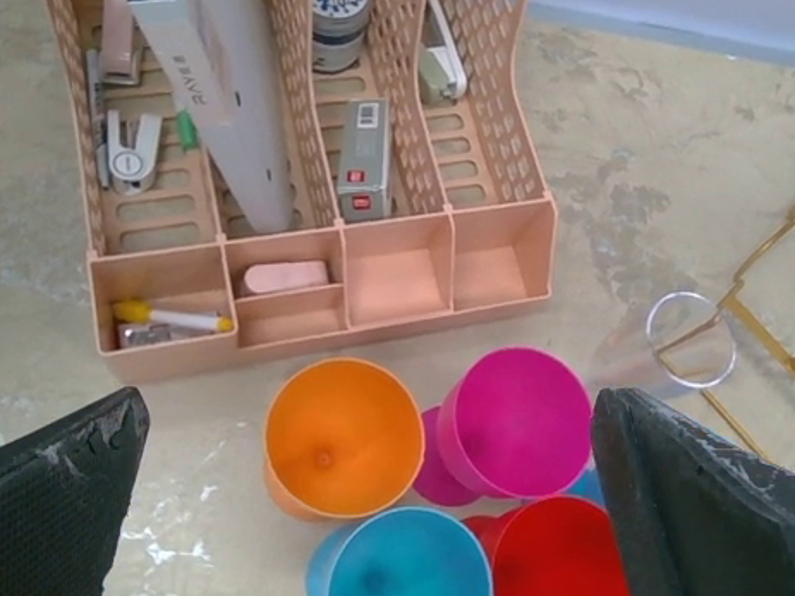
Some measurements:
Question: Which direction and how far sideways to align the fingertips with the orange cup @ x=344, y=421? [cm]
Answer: left 4.2

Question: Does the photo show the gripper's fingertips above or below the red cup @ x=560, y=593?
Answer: above

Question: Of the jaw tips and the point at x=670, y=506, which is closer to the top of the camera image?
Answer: the jaw tips

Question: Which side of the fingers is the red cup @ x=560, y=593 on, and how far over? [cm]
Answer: right 8.4

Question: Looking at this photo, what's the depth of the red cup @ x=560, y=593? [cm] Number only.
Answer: 40.7

